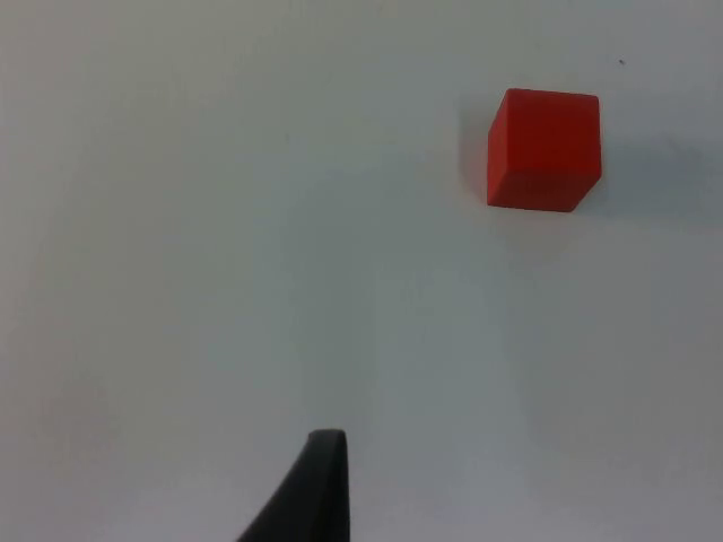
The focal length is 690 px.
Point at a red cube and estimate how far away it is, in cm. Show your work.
Position in the image: (543, 158)
Opposite edges: (543, 209), (547, 91)
Size in pixels = √((547 − 543)² + (209 − 91)²) = 118 px
Actual size ≈ 6.3 cm
Distance from the camera = focal length × actual size / size in pixels = 690 × 6.3 / 118 = 36.8 cm
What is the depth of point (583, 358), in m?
0.370
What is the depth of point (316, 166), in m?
0.397
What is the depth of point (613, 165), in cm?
40.7
